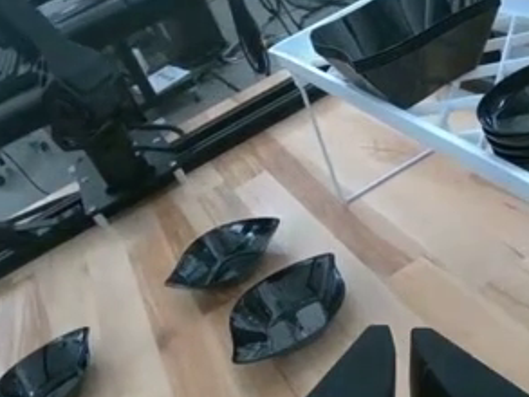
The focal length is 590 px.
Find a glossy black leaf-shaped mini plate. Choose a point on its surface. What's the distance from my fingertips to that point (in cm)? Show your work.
Where the fingertips would meet: at (401, 350), depth ≈ 10.9 cm
Glossy black leaf-shaped mini plate: at (286, 311), depth ≈ 42.4 cm
Forward = object depth − fingertip depth = 42.4 − 10.9 = 31.5 cm
Right of the fingertips ≈ -5.3 cm
Down from the fingertips ≈ 2.5 cm
Total distance = √(forward² + right² + down²) = √(31.5² + (-5.3)² + 2.5²) = 32.0 cm
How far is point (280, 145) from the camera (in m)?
0.677
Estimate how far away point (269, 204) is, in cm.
58.5
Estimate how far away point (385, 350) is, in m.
0.094
